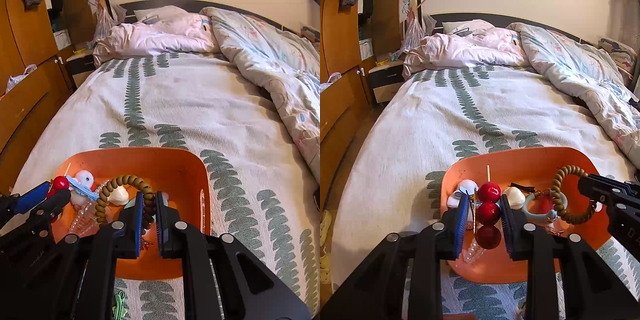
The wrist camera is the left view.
### which one is more distant pixel 167,182 or the bed at 200,98
The bed at 200,98.

### which one is more distant the orange plastic tray at 170,158 or pixel 258,65
Pixel 258,65.

### which one is more distant pixel 94,141 or pixel 144,264
Pixel 94,141.

### which one is more distant pixel 69,38 or pixel 121,255
Pixel 69,38.

### What's the z-distance of pixel 212,186 from the camera (meters)?
Around 0.210 m.

